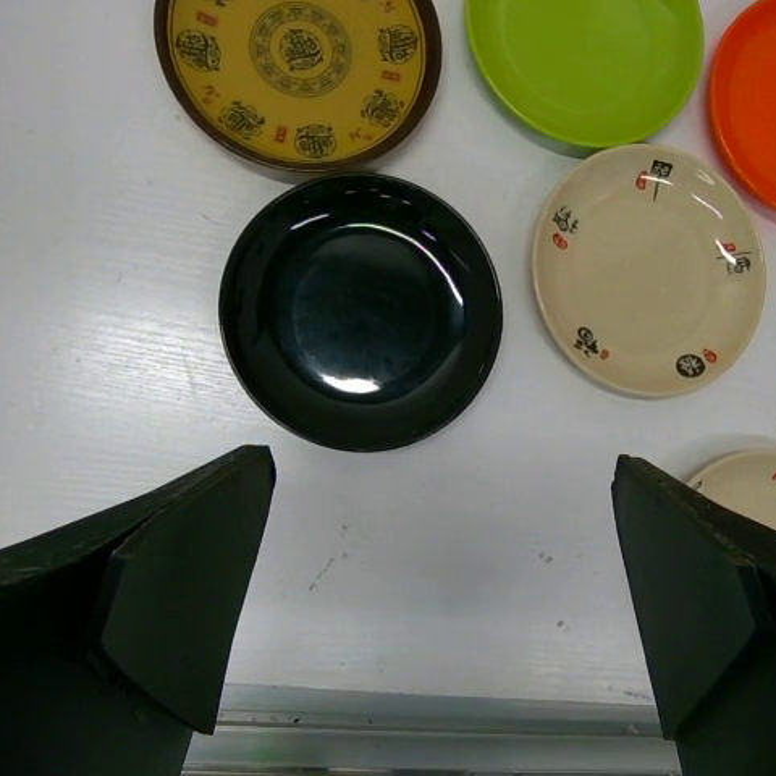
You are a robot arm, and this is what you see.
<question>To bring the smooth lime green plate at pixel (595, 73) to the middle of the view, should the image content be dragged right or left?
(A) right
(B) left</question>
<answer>B</answer>
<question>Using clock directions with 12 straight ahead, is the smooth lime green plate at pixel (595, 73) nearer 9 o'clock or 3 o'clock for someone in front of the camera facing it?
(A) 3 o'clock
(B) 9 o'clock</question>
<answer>B</answer>
